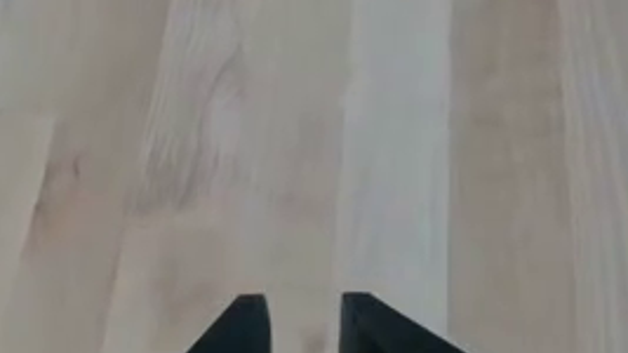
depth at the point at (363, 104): 35.7 cm
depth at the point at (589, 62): 35.4 cm
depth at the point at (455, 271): 31.7 cm
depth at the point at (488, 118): 34.7 cm
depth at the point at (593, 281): 30.9 cm
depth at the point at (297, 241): 33.0 cm
